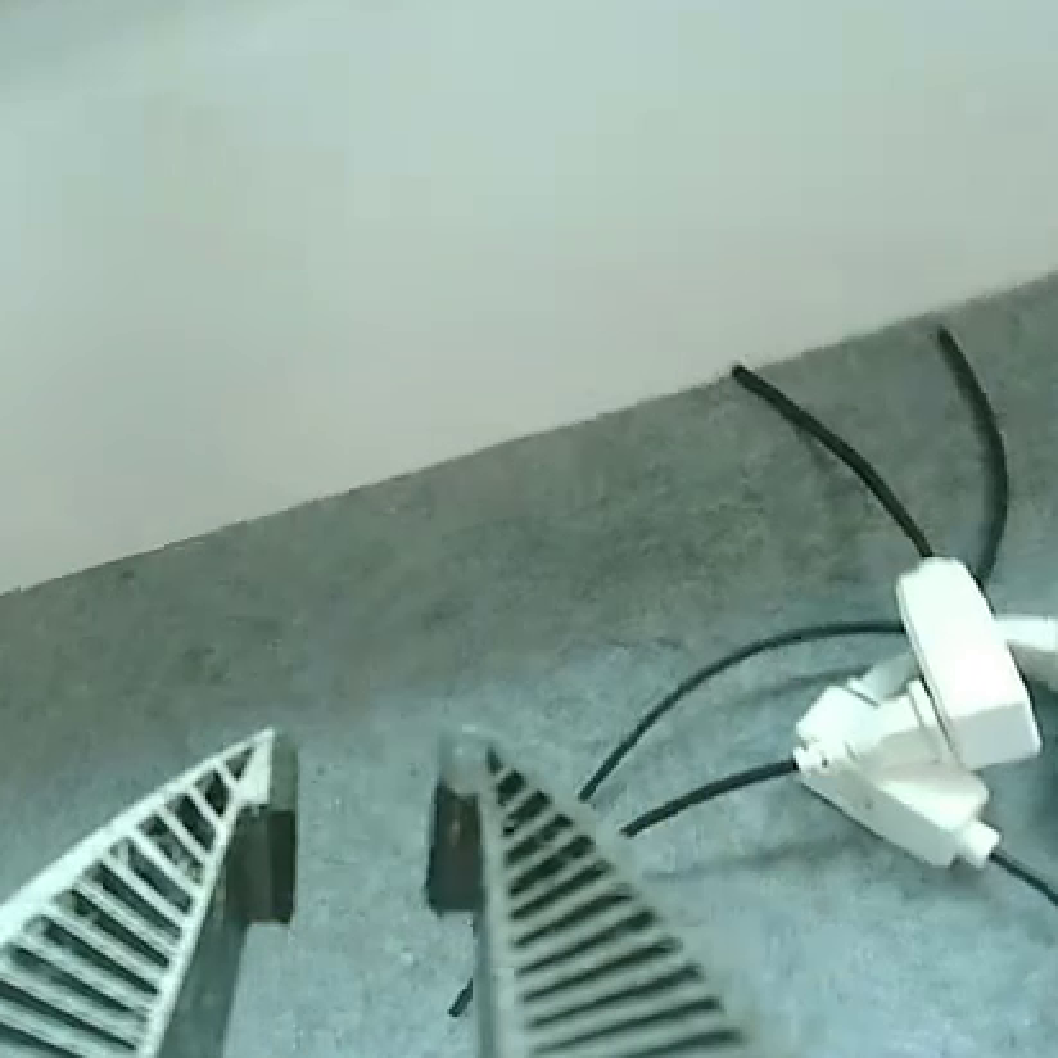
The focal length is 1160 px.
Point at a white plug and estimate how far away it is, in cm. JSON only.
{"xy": [974, 684], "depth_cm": 29.2}
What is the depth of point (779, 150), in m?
0.373
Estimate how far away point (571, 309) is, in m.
0.417
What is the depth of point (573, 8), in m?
0.326
